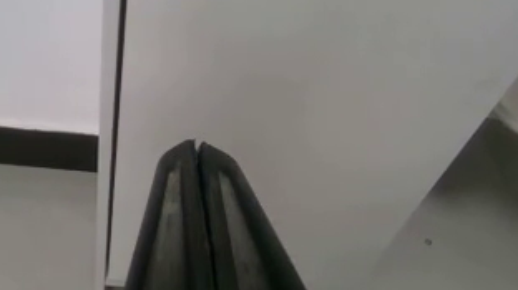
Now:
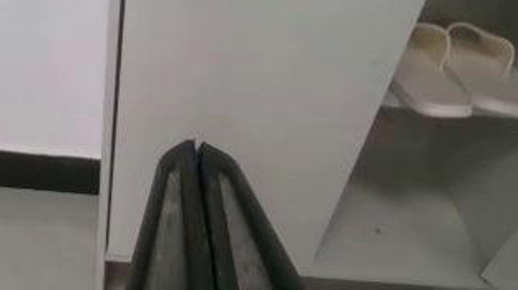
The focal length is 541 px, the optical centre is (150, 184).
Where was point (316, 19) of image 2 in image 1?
[406, 18]
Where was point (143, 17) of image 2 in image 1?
[152, 12]
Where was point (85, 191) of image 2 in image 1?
[85, 171]
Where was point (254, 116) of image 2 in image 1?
[301, 140]
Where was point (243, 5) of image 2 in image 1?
out of view
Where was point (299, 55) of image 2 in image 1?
[374, 66]
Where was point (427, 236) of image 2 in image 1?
[491, 252]
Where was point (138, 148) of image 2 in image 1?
[143, 173]
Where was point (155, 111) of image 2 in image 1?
[166, 132]
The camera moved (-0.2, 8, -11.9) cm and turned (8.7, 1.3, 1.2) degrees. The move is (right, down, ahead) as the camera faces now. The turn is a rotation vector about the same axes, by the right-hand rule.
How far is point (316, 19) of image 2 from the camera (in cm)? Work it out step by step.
In image 1: (406, 18)
Lens distortion: small
Corrected for the turn = (406, 18) rotated by (-8.7, -1.3, -1.2) degrees = (380, 101)
Shift in y = 101 − 19 = 82 px
Pixels from centre = 101 − 184 = -83 px
Depth = (focal length × move down − pixels from centre × move ahead) / shift = (541 × 8 − (-83) × (-11.9)) / 82 = (4328 − 987.7) / 82 = 3340.3 / 82 = 40.7 cm
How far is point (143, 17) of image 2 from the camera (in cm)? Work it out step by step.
In image 1: (152, 12)
Lens distortion: small
Corrected for the turn = (152, 12) rotated by (-8.7, -1.3, -1.2) degrees = (137, 99)
Shift in y = 99 − 17 = 82 px
Pixels from centre = 99 − 184 = -85 px
Depth = (focal length × move down − pixels from centre × move ahead) / shift = (541 × 8 − (-85) × (-11.9)) / 82 = (4328 − 1011.5) / 82 = 3316.5 / 82 = 40.4 cm
